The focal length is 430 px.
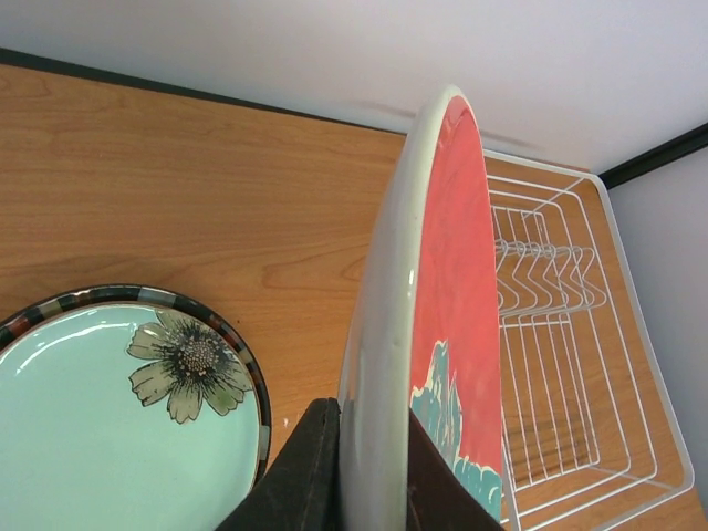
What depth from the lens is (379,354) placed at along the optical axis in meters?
0.074

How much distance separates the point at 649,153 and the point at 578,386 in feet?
1.550

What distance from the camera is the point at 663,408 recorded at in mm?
718

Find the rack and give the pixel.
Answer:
[553, 365]

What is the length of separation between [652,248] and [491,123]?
0.442 meters

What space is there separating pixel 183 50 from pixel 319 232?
8.89 inches

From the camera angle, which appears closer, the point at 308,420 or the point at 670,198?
the point at 308,420

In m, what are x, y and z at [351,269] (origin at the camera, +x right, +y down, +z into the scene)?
(0.001, 0.003, 0.491)

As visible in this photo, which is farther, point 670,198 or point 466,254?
point 670,198

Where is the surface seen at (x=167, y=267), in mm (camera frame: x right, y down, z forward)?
(-166, 0, 392)

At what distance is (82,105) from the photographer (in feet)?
1.303

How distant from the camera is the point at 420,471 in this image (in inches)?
2.41

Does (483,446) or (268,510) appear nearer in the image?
(268,510)

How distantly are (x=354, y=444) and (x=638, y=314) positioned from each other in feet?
2.800

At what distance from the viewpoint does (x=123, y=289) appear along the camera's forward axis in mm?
331

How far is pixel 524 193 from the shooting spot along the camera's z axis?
27.61 inches

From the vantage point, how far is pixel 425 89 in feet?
1.729

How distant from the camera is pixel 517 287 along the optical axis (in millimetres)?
624
